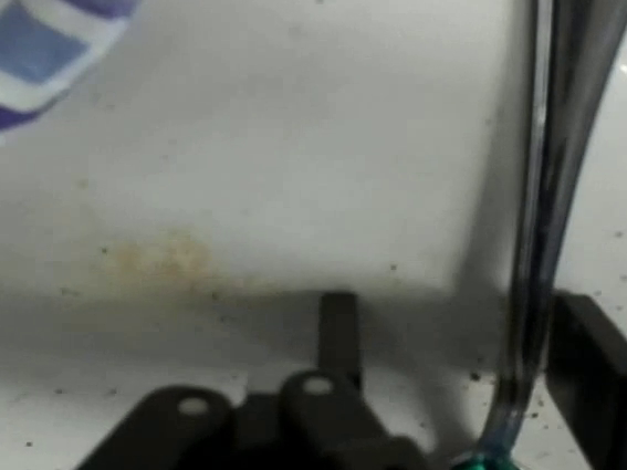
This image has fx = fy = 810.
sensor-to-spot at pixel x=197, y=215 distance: 6.1 inches
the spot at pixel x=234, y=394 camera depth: 6.9 inches
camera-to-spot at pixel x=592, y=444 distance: 6.0 inches
